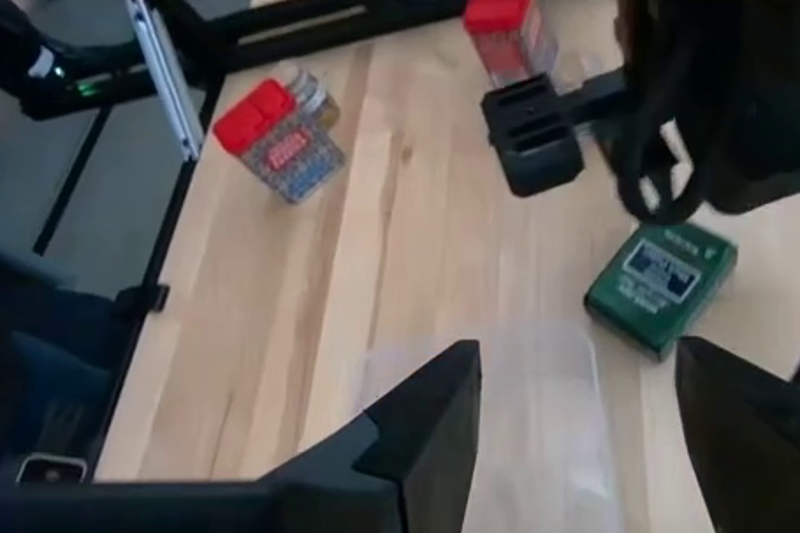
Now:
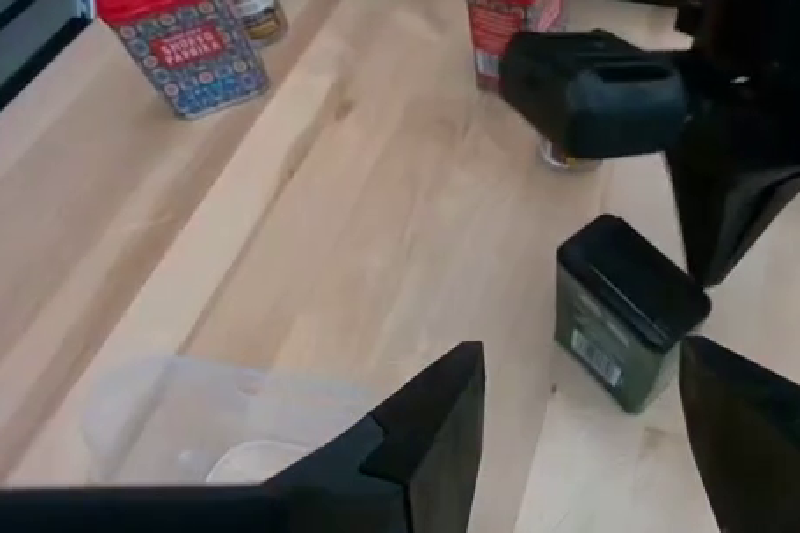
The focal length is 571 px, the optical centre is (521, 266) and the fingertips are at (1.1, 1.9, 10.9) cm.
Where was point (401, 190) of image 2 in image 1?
[473, 199]
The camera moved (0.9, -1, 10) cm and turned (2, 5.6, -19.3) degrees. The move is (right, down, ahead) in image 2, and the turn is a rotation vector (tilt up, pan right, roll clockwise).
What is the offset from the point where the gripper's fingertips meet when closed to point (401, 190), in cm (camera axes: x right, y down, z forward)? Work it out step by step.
Same point in image 1: (473, 199)
Lens distortion: small
Without the rotation = (473, 199) rotated by (-2, -5.6, 19.3) degrees = (439, 197)
Shift in x = 439 - 401 = 38 px
Pixels from centre = 439 - 521 = -82 px
Depth = (focal length * move right - pixels from centre * move ahead) / shift = (571 * 0.9 - (-82) * 10) / 38 = (513.9 - (-820)) / 38 = 1333.9 / 38 = 35.1 cm
Right of the camera = (x - centre x) * depth / focal length = (401 - 521) * 35.1 / 571 = -7.4 cm
Down from the camera = (y - centre y) * depth / focal length = (190 - 266) * 35.1 / 571 = -4.7 cm
From the fingertips = (right, down, depth) - fingertips = (-7.4, -4.7, 35.1) - (1.1, 1.9, 10.9) = (-8.5, -6.6, 24.2) cm
Would the fingertips close on that exact spot? no
